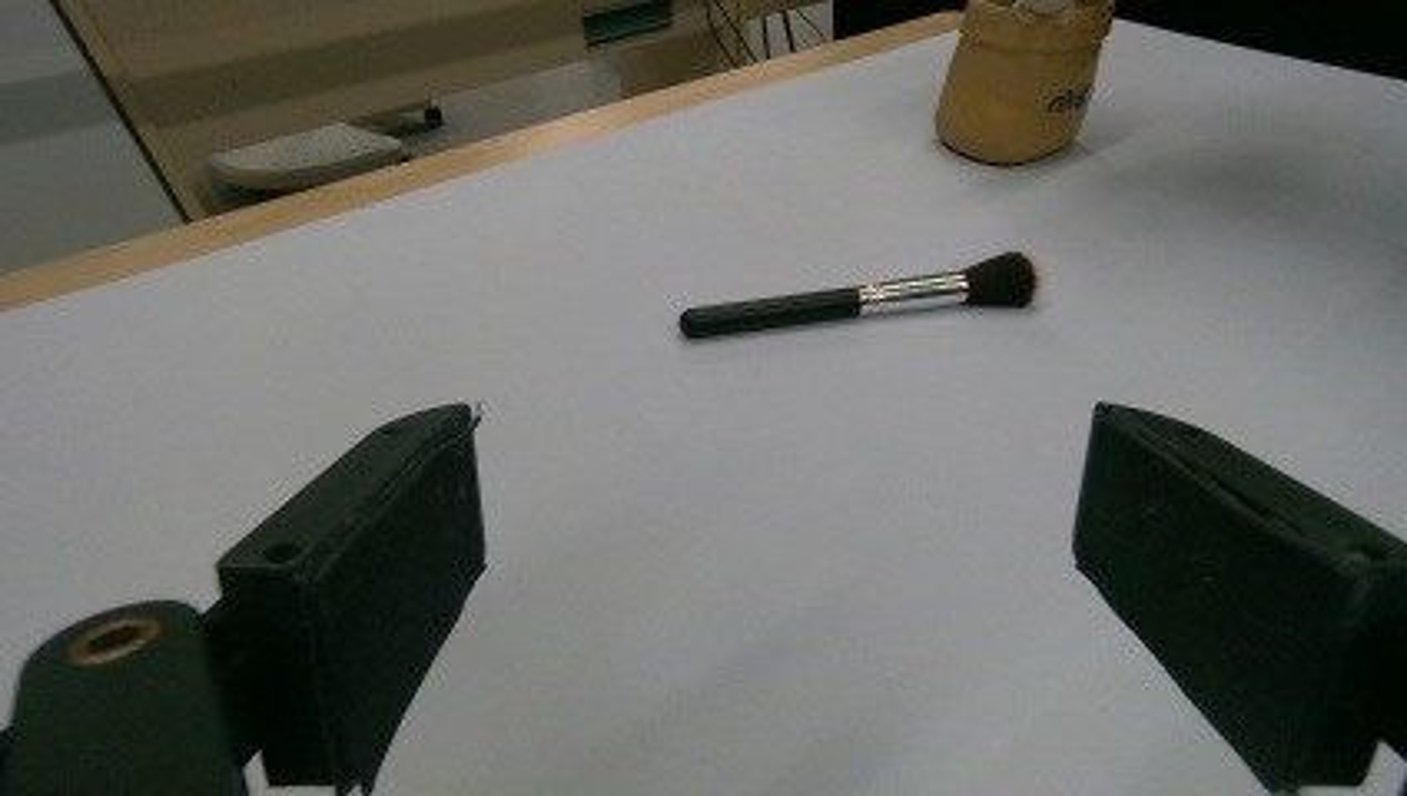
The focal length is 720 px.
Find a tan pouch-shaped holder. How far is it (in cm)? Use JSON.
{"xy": [1017, 87], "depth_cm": 37.2}
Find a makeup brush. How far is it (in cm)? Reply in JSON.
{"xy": [993, 283], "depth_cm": 29.5}
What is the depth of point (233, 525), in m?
0.232
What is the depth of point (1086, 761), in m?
0.167
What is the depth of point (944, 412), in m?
0.256
